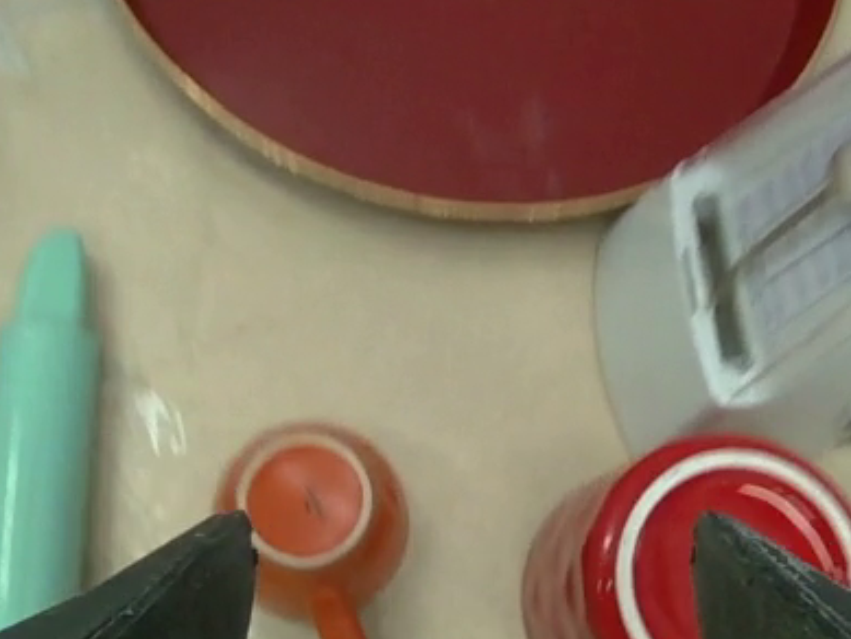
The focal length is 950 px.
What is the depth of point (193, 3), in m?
0.356
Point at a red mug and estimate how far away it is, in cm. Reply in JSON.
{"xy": [607, 600], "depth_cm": 24.4}
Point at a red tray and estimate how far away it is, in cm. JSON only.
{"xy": [478, 44], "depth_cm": 36.9}
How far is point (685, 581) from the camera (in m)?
0.246
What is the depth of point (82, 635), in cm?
9.1
